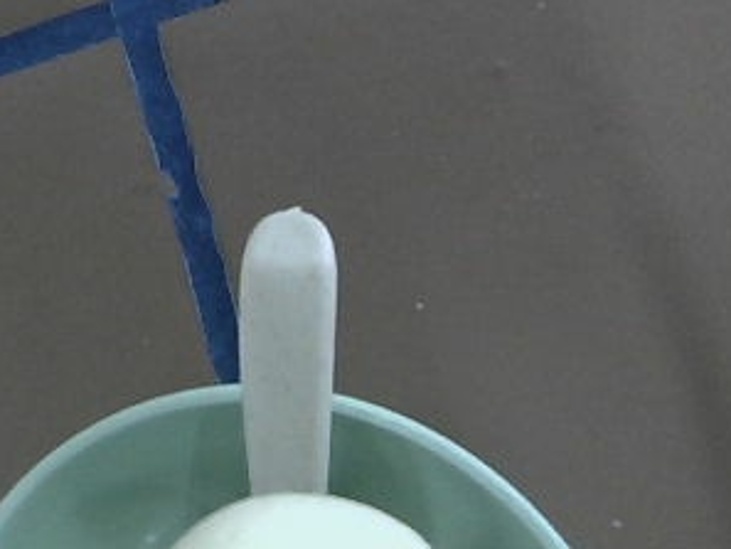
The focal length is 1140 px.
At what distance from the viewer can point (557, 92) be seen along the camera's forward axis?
26.5cm

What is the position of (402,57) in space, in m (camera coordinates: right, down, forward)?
(0.009, -0.051, 0.267)

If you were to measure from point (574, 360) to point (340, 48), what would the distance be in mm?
89

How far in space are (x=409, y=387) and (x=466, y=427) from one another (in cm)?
1.5

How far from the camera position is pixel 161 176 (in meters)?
0.274

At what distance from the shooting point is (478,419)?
27.0 cm

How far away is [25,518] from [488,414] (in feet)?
0.348

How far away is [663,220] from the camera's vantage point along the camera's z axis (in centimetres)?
26.4

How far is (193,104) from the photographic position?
27.2 centimetres

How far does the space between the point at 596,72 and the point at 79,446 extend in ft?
0.461

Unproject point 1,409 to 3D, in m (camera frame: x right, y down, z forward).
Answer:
(-0.091, 0.034, 0.280)

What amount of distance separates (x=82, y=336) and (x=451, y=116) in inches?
4.10

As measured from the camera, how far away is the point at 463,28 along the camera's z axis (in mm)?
265

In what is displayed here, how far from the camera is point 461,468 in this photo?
0.229 m

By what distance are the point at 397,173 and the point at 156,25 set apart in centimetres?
6.9

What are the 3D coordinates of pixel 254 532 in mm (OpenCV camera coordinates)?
(-15, 34, 154)

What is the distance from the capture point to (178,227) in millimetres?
274

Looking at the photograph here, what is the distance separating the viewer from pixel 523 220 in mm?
267
